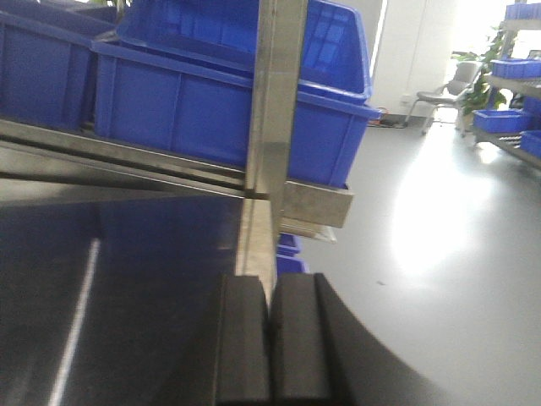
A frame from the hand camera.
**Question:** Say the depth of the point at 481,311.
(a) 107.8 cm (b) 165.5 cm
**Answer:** b

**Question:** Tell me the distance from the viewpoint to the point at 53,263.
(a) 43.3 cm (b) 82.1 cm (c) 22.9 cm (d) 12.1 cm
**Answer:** a

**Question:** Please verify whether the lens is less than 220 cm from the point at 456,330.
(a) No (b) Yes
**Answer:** b

